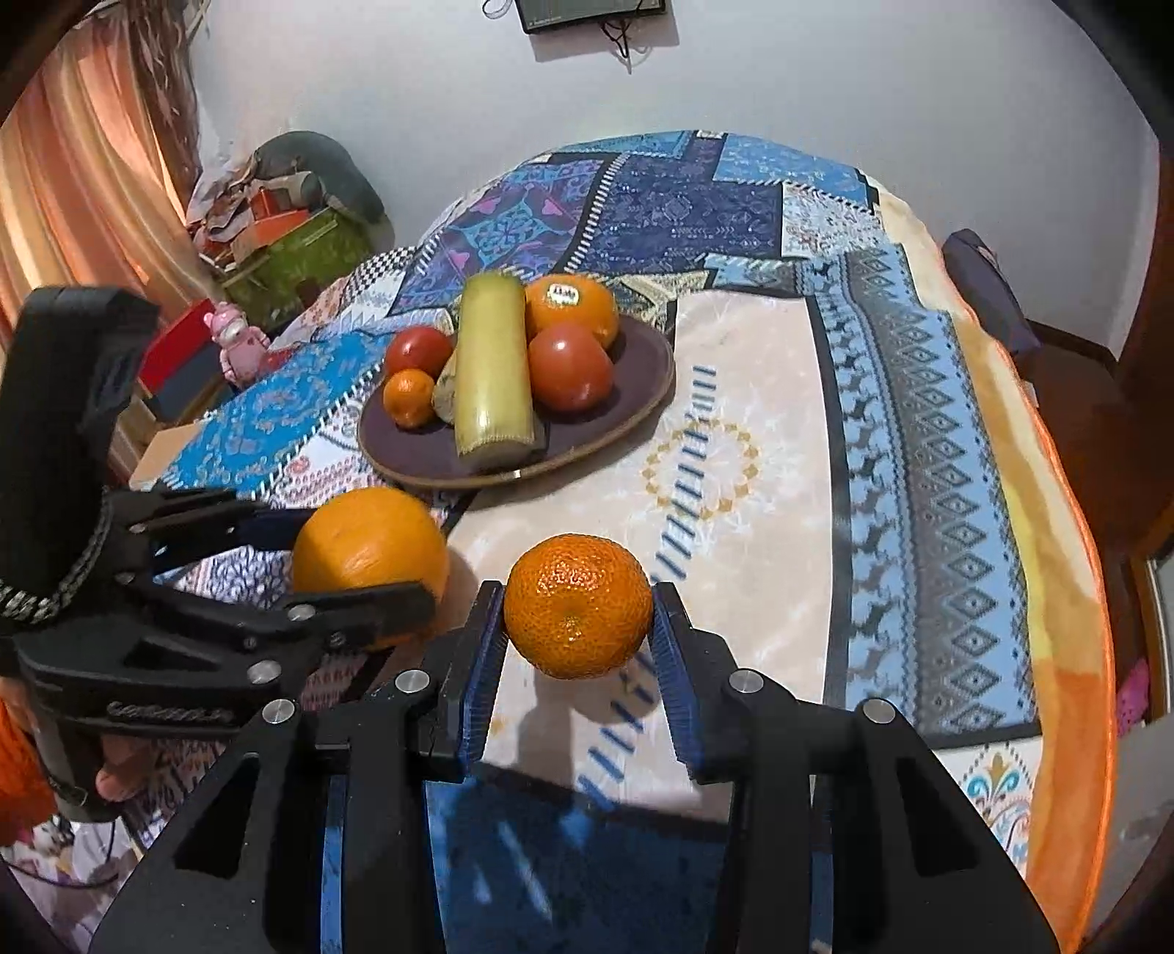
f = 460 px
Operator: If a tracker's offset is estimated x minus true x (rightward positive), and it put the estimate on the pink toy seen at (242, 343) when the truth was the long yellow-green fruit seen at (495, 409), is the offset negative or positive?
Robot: negative
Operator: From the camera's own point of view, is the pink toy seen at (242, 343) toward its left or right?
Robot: left
